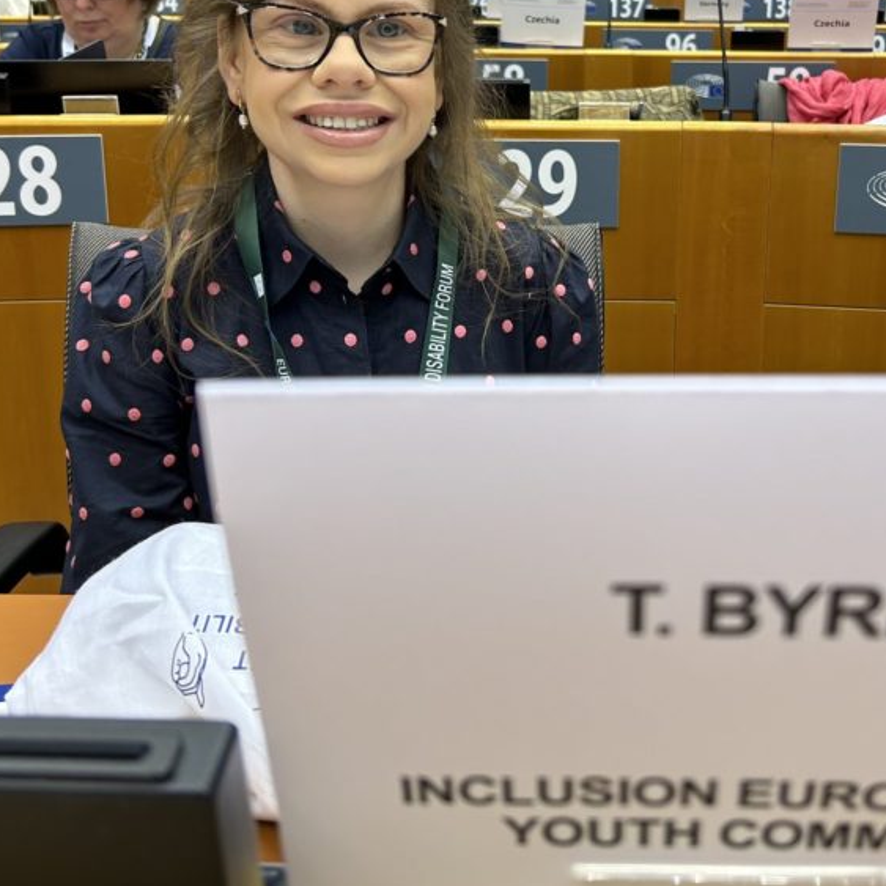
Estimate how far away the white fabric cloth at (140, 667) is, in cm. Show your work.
Opposite edges: (174, 526), (275, 819)
Actual span ≈ 22.9 cm
Span in the image = sqrt((275 - 174)^2 + (819 - 526)^2) = 310 px
Focal length ≈ 1160 px
Depth = focal length * actual span / span in the image = 1160 * 22.9 / 310 = 85.7 cm
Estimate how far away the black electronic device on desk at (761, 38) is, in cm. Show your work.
Opposite edges: (730, 37), (786, 37)
Actual span ≈ 24.3 cm
Span in the image = 786 - 730 = 56 px
Depth = focal length * actual span / span in the image = 1160 * 24.3 / 56 = 503.4 cm
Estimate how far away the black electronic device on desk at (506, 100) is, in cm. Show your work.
Opposite edges: (481, 100), (531, 100)
Actual span ≈ 12.5 cm
Span in the image = 531 - 481 = 50 px
Depth = focal length * actual span / span in the image = 1160 * 12.5 / 50 = 290.0 cm
